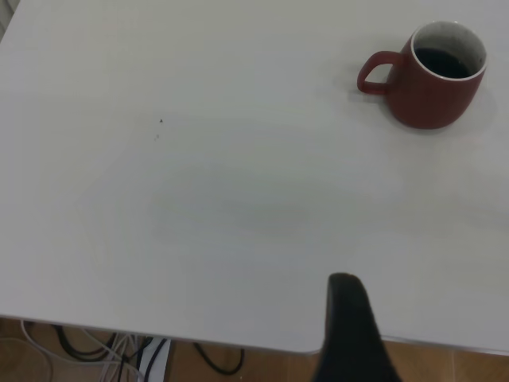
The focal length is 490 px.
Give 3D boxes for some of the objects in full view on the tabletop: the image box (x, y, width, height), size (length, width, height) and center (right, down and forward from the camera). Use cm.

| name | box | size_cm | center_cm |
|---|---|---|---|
| red mug | [357, 21, 130, 108] | [11.0, 8.2, 9.1] | [17.6, -12.0, 52.8] |

